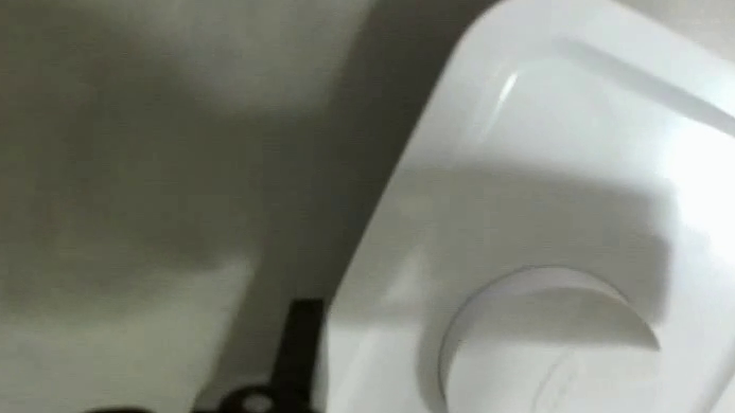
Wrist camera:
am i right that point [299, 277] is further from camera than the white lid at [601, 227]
yes
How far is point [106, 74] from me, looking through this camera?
19.0 cm, roughly.
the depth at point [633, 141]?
Roughly 17.2 cm from the viewpoint.
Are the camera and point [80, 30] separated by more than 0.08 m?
yes
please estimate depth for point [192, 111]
19.4 cm or so.
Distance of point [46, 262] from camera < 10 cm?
no
